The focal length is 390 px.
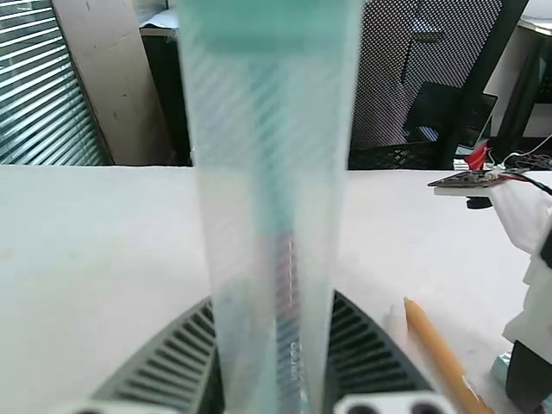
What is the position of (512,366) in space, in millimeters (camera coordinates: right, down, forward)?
(125, 85, 207)

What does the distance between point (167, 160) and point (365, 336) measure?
130.6 cm

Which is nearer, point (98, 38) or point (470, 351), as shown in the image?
point (470, 351)

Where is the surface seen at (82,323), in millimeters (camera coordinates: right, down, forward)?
(-135, 81, 271)

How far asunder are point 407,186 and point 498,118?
181.4cm

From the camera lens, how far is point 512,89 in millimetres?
1847

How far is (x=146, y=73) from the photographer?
48.77 inches

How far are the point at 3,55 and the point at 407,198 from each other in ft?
2.477

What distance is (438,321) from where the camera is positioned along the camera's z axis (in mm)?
278

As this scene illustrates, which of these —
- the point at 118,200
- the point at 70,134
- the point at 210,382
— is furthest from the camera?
the point at 70,134

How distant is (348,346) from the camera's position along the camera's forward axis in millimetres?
150

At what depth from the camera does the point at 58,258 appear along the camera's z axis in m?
0.327

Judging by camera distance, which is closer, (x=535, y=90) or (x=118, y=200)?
(x=118, y=200)

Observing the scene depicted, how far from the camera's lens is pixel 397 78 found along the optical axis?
569mm

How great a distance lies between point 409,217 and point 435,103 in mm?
304

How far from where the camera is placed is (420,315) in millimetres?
274

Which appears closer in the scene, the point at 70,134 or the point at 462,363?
the point at 462,363

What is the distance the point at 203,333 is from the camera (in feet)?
0.499

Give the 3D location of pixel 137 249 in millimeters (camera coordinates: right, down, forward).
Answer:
(-121, 37, 338)

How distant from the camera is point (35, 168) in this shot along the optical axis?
0.447 metres

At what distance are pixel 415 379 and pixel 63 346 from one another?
22.6 cm

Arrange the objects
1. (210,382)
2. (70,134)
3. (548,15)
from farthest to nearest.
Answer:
(548,15) → (70,134) → (210,382)

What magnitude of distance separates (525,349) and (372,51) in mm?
444
